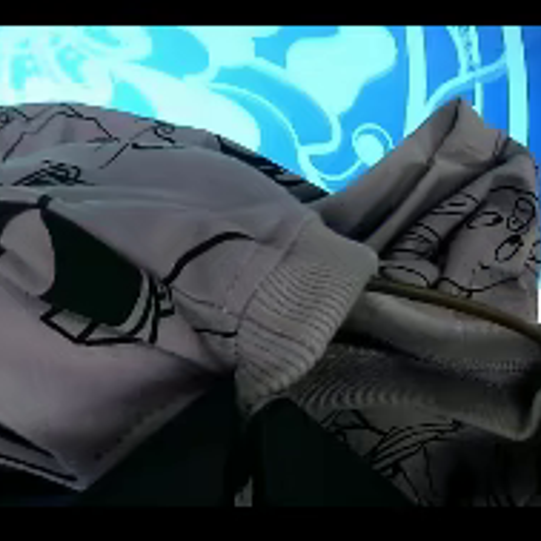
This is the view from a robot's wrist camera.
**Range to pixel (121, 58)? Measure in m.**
0.47 m

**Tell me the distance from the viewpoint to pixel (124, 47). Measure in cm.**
47 cm

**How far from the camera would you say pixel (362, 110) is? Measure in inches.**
21 in

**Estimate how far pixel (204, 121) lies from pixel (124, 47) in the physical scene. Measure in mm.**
74 mm

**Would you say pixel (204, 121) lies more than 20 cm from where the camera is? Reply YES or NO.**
YES

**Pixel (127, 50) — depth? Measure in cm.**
47 cm

